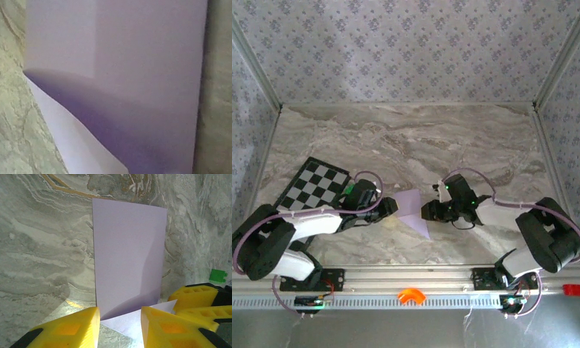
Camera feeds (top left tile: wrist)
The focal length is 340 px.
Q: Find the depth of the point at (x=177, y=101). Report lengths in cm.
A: 10.5 cm
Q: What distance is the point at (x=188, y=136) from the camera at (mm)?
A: 104 mm
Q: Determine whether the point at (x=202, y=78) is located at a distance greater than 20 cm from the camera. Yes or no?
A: no
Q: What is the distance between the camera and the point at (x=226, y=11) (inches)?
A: 3.5 in
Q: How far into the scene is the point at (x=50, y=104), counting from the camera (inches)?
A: 6.1 in
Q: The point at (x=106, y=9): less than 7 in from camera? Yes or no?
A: yes
